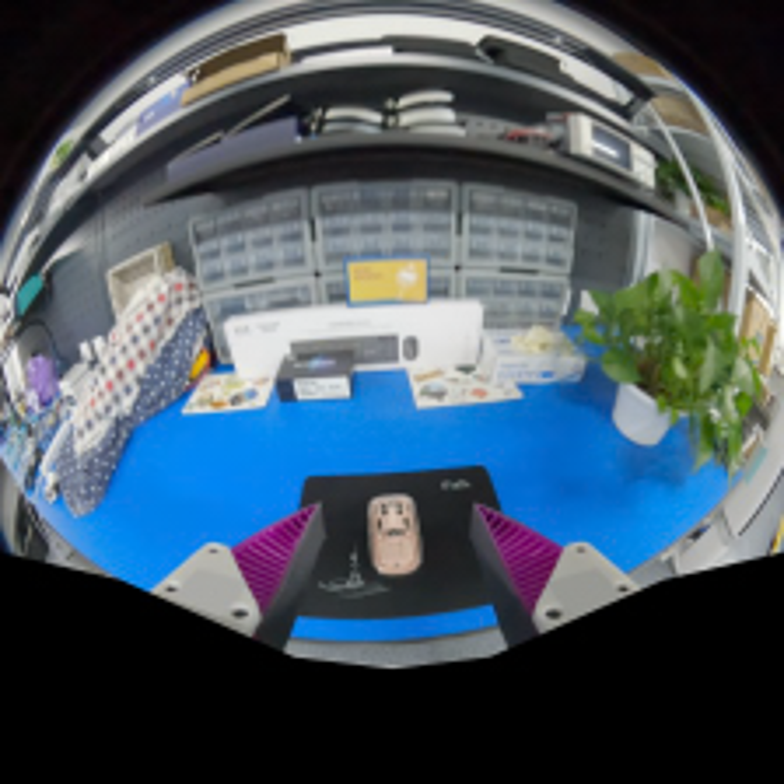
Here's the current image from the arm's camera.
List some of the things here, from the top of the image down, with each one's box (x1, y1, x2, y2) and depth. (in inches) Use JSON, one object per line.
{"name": "yellow box", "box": [346, 259, 427, 304], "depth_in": 21.5}
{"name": "white electronic device", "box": [224, 301, 483, 378], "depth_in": 24.3}
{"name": "cardboard box", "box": [480, 329, 584, 385], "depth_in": 22.4}
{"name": "small black box", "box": [276, 350, 354, 402], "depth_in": 21.7}
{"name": "illustrated white card", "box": [410, 368, 522, 410], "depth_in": 23.7}
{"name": "illustrated white card", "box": [182, 374, 273, 413], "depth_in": 23.8}
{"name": "black mat", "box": [298, 469, 500, 620], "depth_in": 11.2}
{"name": "pink toy car", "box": [368, 494, 424, 578], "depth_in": 12.9}

